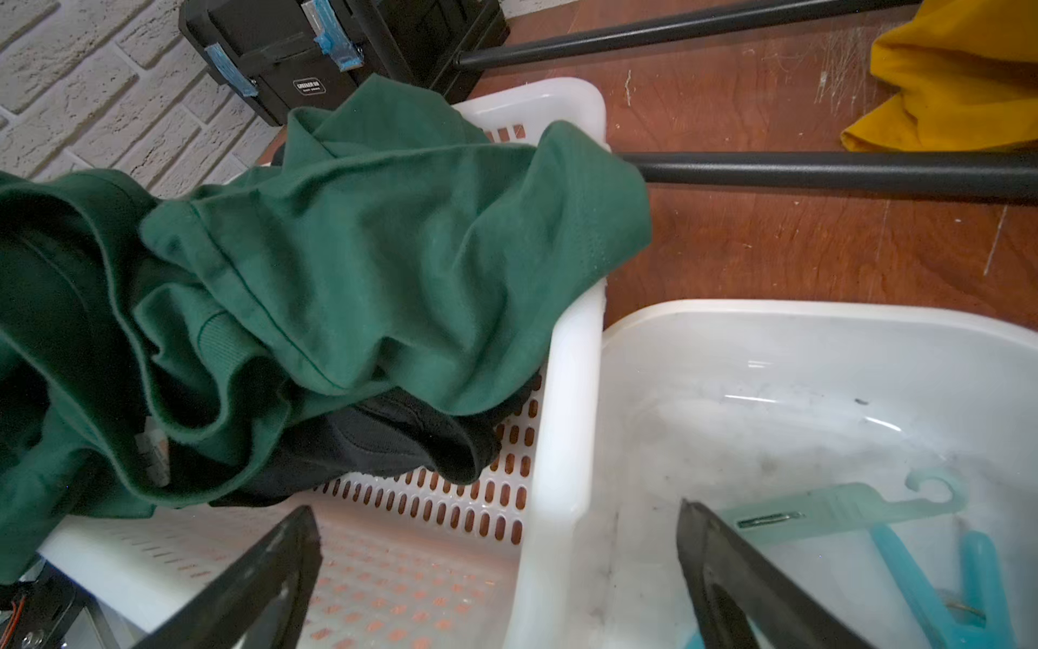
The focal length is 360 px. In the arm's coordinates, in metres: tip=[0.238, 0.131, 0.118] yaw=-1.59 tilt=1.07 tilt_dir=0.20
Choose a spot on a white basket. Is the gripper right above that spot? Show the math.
White basket: at (445, 569)
Spot straight below the gripper: (519, 530)
Offset right in the picture ≈ -0.065 m
Offset up in the picture ≈ -0.010 m
Picture right, in the arm's axes = (cos(yaw), sin(yaw)) = (cos(-1.59), sin(-1.59)) = (-0.019, -1.000)
Picture up, in the arm's axes = (-sin(yaw), cos(yaw)) = (1.000, -0.019)
Move = offset right × picture right + offset up × picture up = -0.065 × (-0.019, -1.000) + (-0.010) × (1.000, -0.019) = (-0.009, 0.065) m
Goal = tip + move = (0.238, 0.131) + (-0.009, 0.065) = (0.229, 0.196) m
Length of the move = √((-0.009)² + 0.065²) = 0.066 m
Lined up (within 0.02 m)? 0.066 ≥ 0.02, so no
